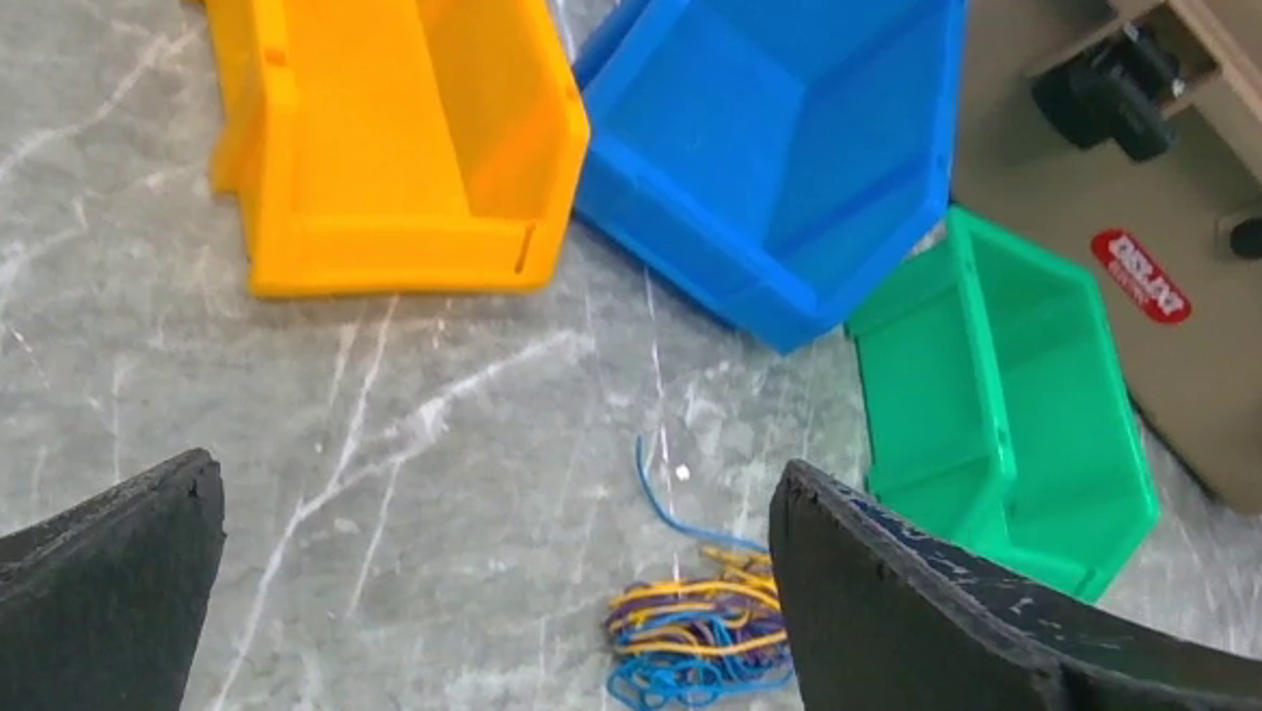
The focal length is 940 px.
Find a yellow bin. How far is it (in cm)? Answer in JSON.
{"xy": [398, 152], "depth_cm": 39.6}
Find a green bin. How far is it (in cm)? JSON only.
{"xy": [1010, 459], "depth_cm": 40.4}
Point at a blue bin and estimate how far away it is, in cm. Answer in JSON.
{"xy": [768, 65], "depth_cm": 56.1}
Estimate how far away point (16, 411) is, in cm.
28.4
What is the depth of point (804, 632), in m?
0.127
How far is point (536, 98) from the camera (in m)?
0.356
